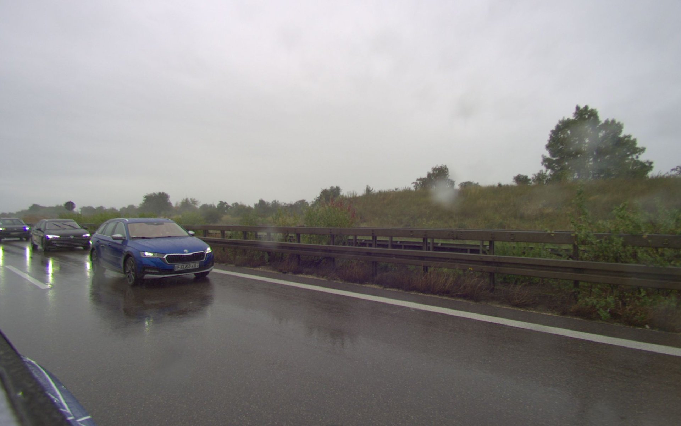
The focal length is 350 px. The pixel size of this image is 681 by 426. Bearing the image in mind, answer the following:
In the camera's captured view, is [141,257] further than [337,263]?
No

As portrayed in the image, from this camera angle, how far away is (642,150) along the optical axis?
4580 cm

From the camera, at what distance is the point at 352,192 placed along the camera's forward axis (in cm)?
4902

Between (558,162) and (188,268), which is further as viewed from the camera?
(558,162)

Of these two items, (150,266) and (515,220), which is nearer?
(150,266)

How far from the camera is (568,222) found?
88.3 ft

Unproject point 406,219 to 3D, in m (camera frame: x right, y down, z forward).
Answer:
(7.13, 0.76, 35.43)

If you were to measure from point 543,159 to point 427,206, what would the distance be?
19.2m

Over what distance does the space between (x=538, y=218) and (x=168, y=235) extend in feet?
95.1

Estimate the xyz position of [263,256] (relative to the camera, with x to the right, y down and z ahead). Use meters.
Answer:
(-2.27, 1.39, 11.20)

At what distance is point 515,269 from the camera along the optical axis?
5941 mm

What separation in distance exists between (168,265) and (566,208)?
3130 centimetres

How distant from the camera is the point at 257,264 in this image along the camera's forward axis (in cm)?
1040

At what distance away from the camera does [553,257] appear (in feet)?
21.1

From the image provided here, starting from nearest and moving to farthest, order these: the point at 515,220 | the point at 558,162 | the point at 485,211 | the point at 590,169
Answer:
1. the point at 515,220
2. the point at 485,211
3. the point at 590,169
4. the point at 558,162

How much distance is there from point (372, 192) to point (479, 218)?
19835 millimetres

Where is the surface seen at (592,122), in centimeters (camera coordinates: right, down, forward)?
(3029, -1017, 4161)

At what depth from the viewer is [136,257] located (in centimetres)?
768

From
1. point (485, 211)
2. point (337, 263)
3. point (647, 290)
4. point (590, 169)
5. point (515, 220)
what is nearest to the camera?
point (647, 290)

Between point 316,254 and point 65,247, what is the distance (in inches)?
562

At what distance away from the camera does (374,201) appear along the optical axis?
45549mm

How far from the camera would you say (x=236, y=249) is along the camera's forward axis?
11.4 m

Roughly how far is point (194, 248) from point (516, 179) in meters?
36.8
